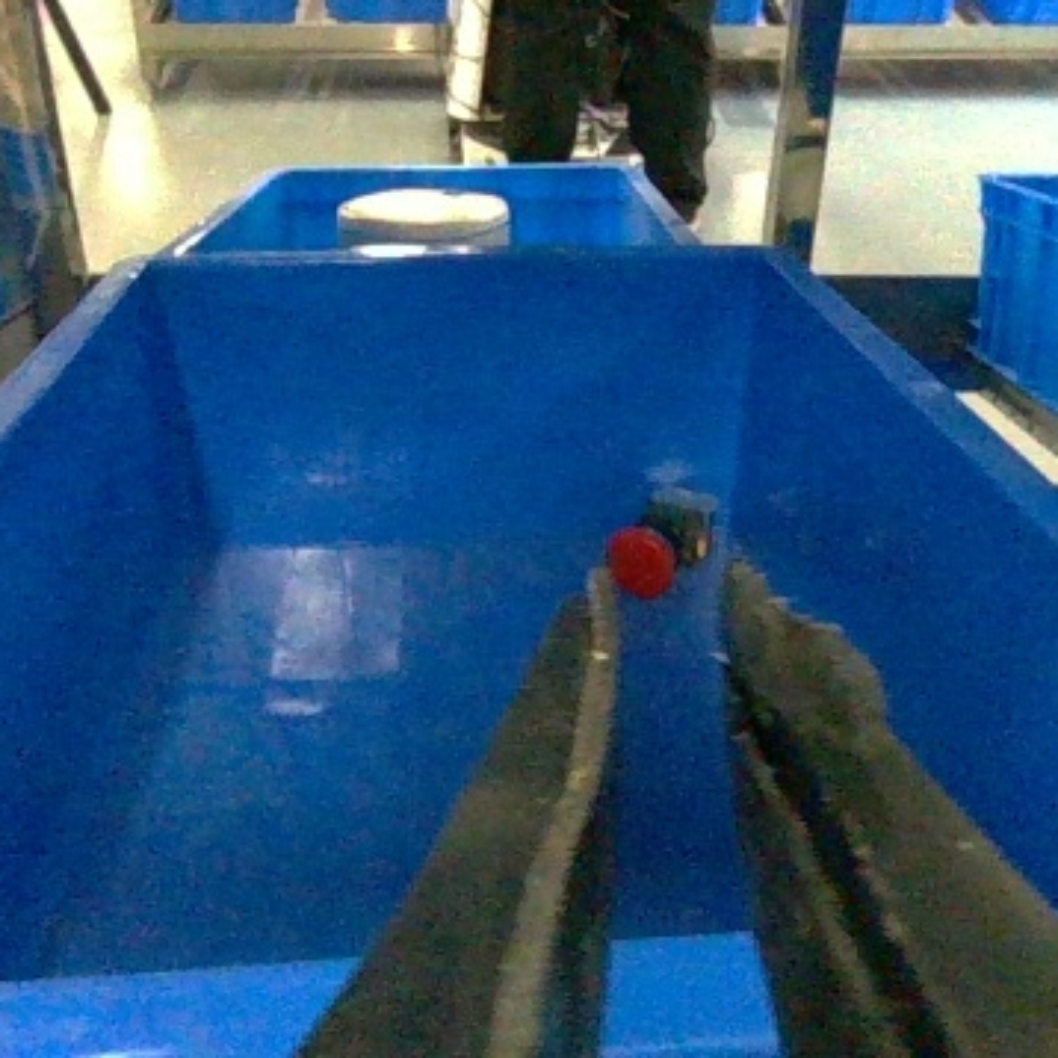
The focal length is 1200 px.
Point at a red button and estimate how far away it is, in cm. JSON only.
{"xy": [645, 560], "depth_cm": 61.9}
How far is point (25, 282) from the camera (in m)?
1.040
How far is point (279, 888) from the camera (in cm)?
44.5
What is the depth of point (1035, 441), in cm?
100.7
